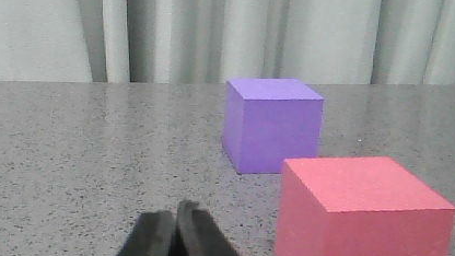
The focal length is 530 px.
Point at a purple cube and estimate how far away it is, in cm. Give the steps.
Pixel: (272, 113)
Opposite edges: (225, 124), (320, 127)
Apparent size = sqrt((320 - 225)^2 + (127 - 124)^2) = 95 px
Actual size ≈ 7.6 cm
Distance = focal length * actual size / apparent size = 530 * 7.6 / 95 = 42.4 cm
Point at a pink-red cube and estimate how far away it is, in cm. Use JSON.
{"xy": [364, 230], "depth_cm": 23.5}
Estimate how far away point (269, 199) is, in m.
0.367
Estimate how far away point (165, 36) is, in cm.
64.5
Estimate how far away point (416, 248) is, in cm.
24.2
